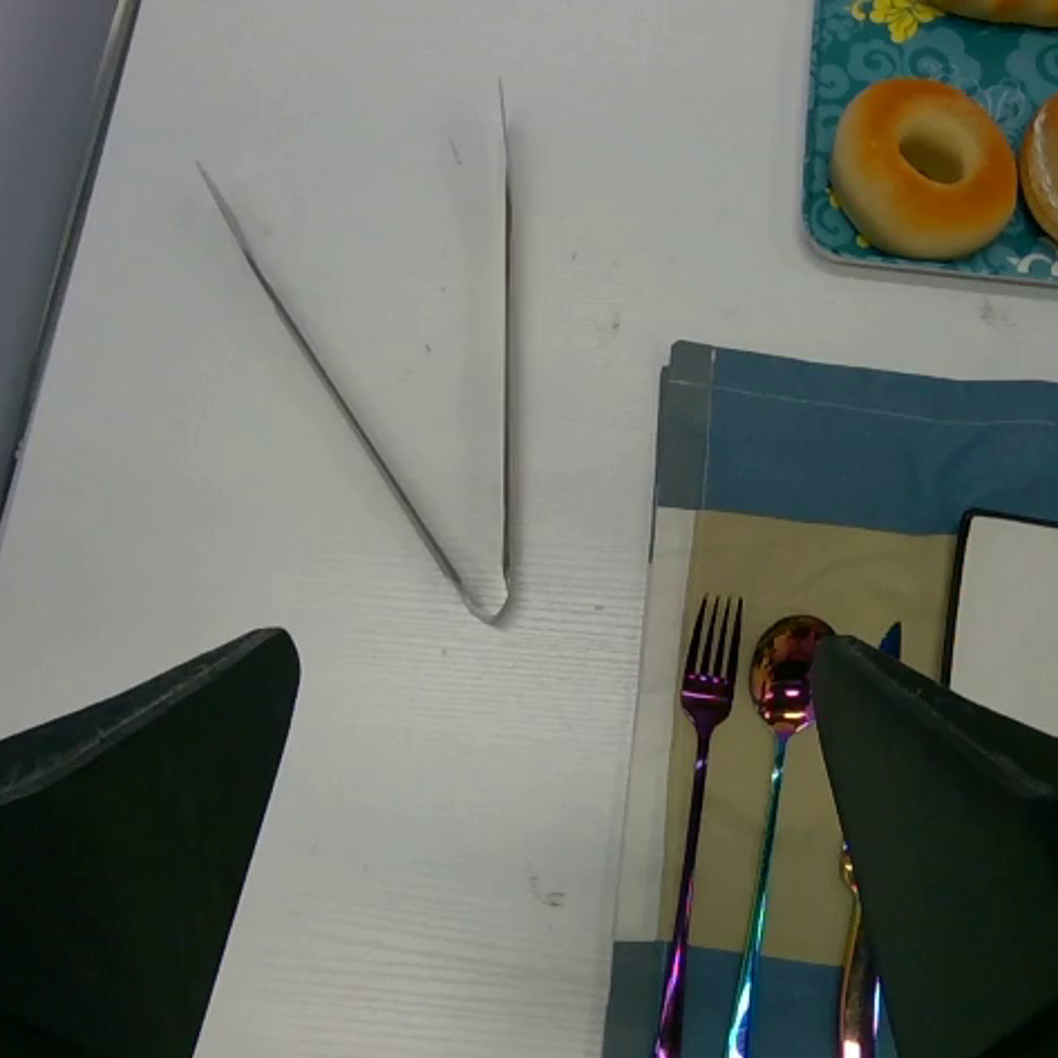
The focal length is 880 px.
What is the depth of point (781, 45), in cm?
47.8
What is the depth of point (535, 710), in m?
0.40
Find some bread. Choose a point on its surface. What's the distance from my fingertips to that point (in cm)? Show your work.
Where the fingertips would meet: pixel (554, 650), depth ≈ 14.9 cm
Bread: pixel (920, 168), depth ≈ 43.0 cm
Forward = object depth - fingertip depth = 43.0 - 14.9 = 28.1 cm
Right of the fingertips ≈ 17.1 cm
Down from the fingertips ≈ -20.7 cm
Straight-line distance = √(forward² + right² + down²) = √(28.1² + 17.1² + (-20.7)²) = 38.9 cm
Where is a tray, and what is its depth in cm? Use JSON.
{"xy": [1009, 68], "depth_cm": 46.9}
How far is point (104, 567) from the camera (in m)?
0.42
